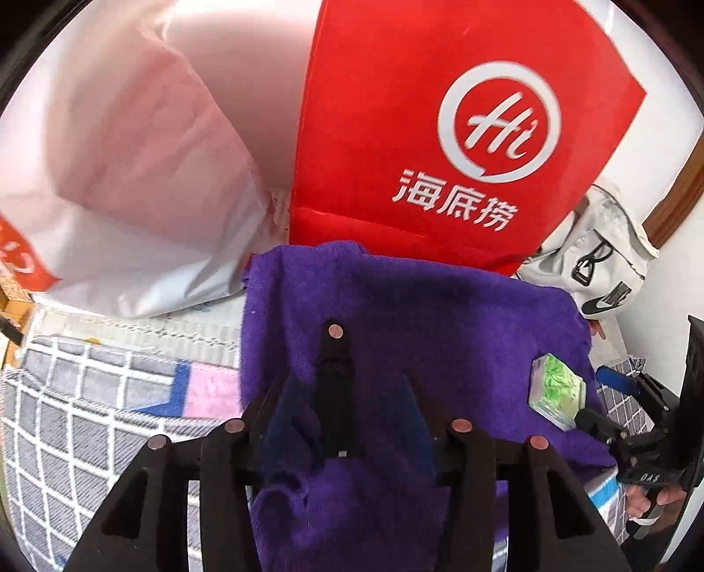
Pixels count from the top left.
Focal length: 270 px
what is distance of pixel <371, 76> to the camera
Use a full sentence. Along the camera's viewing axis, pixel <371, 76> is 3.9 inches out.
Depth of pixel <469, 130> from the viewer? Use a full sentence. The distance from the camera to pixel <469, 130> is 4.7 inches.
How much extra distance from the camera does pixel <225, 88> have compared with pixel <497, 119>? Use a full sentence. The front-to-back separation from pixel <497, 119> back to pixel <225, 88> is 1.7 inches.
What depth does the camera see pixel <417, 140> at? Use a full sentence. By my estimate, pixel <417, 140> is 5.1 inches from the camera.
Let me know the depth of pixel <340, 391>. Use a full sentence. The distance from the camera to pixel <340, 391> comes out to 6.6 inches.
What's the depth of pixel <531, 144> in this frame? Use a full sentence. The photo places pixel <531, 144> at a depth of 4.7 inches.
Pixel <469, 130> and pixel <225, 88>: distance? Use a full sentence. The 3D distance between pixel <469, 130> and pixel <225, 88> comes to 7.5 inches.
